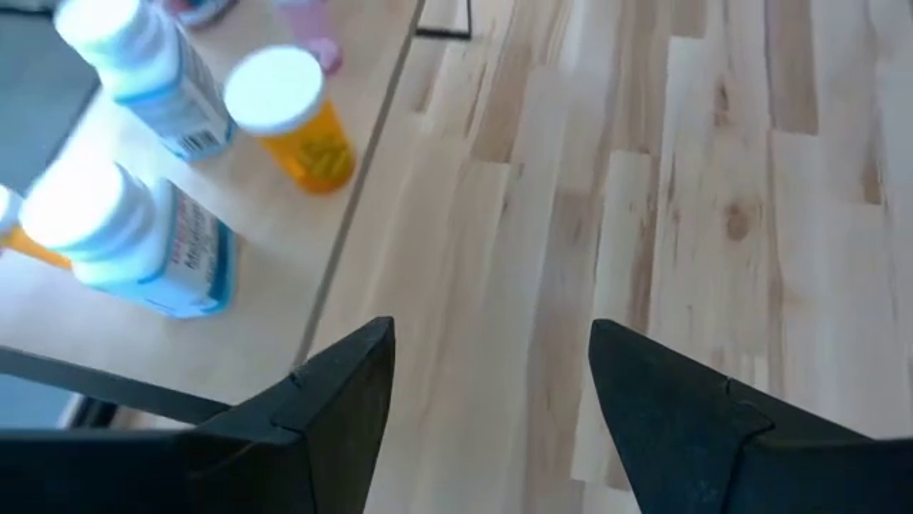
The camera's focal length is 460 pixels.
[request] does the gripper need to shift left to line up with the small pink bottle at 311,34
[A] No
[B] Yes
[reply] B
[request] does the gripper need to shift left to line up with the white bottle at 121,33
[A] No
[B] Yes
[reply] B
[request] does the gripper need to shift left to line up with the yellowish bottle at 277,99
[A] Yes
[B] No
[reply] A
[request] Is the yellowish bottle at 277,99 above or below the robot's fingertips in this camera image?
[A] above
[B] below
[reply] A
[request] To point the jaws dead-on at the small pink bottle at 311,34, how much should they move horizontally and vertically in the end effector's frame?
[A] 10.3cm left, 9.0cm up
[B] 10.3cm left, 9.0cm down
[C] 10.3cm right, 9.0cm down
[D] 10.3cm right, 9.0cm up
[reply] A
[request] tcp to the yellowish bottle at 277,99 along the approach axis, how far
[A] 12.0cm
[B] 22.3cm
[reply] A
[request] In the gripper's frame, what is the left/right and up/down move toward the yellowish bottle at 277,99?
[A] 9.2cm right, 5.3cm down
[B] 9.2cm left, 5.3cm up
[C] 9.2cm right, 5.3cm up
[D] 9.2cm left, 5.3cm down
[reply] B
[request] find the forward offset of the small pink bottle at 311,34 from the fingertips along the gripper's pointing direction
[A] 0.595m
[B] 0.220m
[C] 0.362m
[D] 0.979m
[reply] B
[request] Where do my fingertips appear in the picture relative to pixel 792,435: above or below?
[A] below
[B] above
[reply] B
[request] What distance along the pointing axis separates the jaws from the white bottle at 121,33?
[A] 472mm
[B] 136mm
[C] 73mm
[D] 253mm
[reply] B
